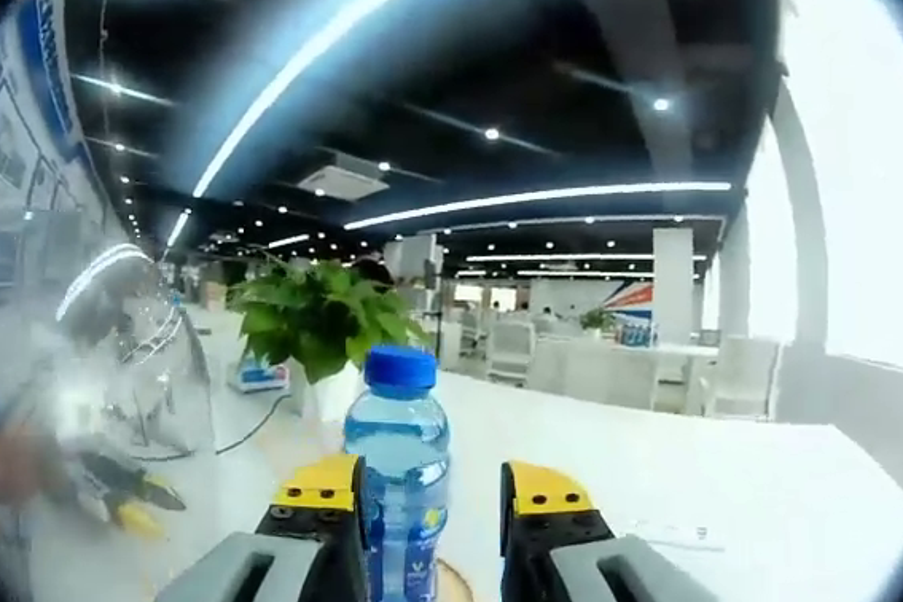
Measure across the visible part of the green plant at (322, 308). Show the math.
Real span ≈ 18.3 cm
Edge pixels: (308, 268), (344, 365)
Span in pixels = √((344 − 308)² + (365 − 268)²) = 103 px
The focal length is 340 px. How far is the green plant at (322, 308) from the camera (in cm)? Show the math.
Distance = focal length × real span ÷ span in pixels = 340 × 18.3 ÷ 103 = 60.4 cm
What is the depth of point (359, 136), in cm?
321.8
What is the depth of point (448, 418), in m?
0.712
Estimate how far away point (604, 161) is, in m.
3.117
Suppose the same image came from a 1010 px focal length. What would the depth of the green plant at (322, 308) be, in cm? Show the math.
Distance = focal length × real span ÷ span in pixels = 1010 × 18.3 ÷ 103 = 179.4 cm
